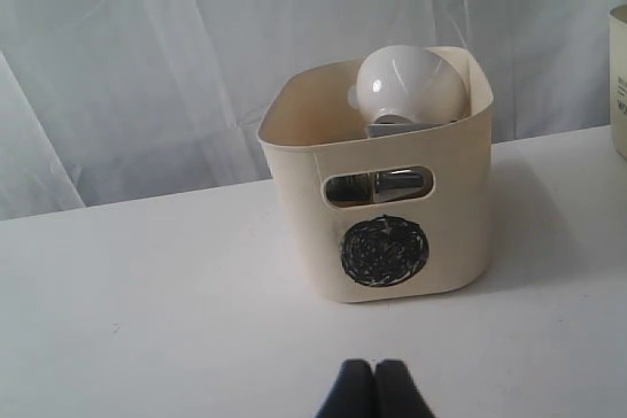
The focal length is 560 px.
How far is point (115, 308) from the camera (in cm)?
52.1
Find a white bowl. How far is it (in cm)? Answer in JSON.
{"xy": [408, 84], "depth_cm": 50.7}
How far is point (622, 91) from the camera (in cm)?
55.8
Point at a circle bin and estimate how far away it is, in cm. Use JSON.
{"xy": [385, 190], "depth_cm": 41.5}
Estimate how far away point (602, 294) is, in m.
0.42
